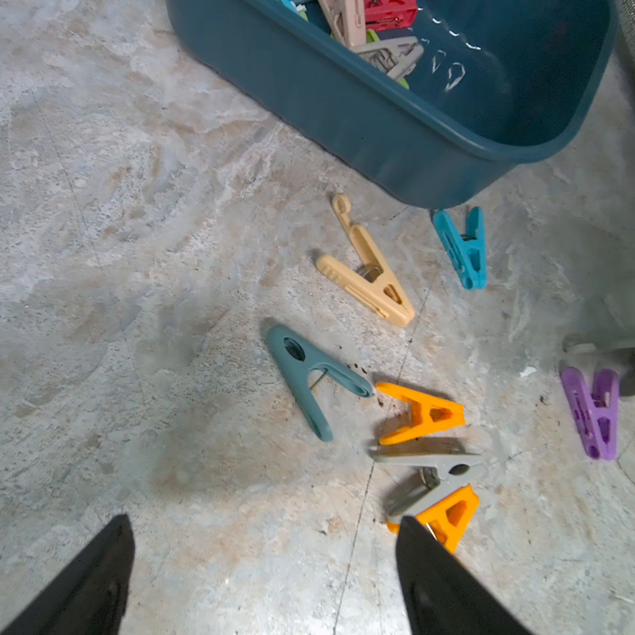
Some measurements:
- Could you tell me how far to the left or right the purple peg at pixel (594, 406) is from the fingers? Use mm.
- right 190 millimeters
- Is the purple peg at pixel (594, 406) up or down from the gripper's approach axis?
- down
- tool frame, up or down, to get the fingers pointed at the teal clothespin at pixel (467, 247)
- up
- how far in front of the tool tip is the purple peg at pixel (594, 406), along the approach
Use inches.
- ~3.9 inches
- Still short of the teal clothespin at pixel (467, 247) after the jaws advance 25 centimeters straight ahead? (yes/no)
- no
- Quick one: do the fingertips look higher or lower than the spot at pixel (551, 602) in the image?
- higher
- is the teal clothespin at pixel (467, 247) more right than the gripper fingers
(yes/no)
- yes
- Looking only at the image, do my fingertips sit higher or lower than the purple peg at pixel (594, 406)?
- lower
